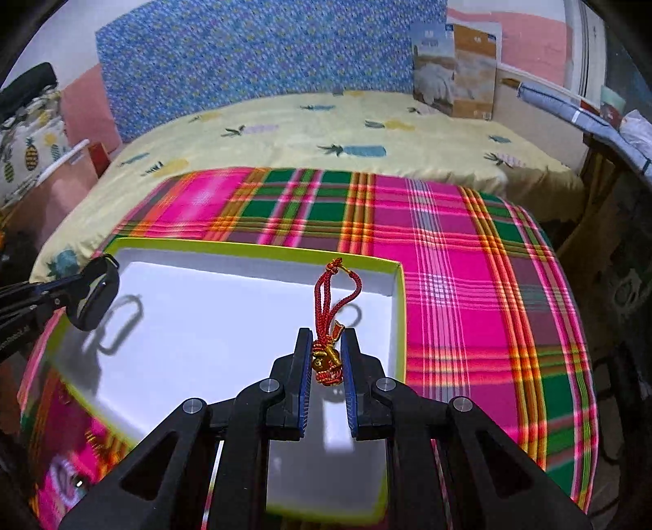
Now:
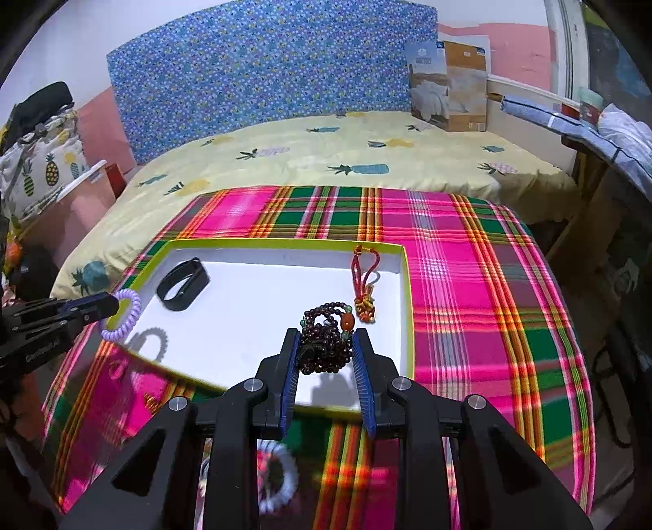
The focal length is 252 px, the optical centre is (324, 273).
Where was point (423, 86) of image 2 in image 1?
[428, 68]
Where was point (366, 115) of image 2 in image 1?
[365, 94]
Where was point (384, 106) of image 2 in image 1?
[384, 87]
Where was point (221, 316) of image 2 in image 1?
[163, 342]
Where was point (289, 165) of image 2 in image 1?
[274, 144]
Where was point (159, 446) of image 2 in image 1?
on the gripper
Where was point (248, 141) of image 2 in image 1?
[236, 118]
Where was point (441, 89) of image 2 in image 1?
[447, 73]
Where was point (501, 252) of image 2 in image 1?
[520, 268]
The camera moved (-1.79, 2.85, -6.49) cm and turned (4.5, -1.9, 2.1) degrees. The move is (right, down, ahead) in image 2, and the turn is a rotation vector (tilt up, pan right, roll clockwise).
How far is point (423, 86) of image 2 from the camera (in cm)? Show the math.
Same point in image 1: (428, 68)
Lens distortion: too large to triangulate
Depth by eye ≈ 102.4 cm
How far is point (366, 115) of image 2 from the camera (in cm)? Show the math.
Same point in image 1: (365, 94)
Lens distortion: too large to triangulate
Depth by eye ≈ 119.5 cm
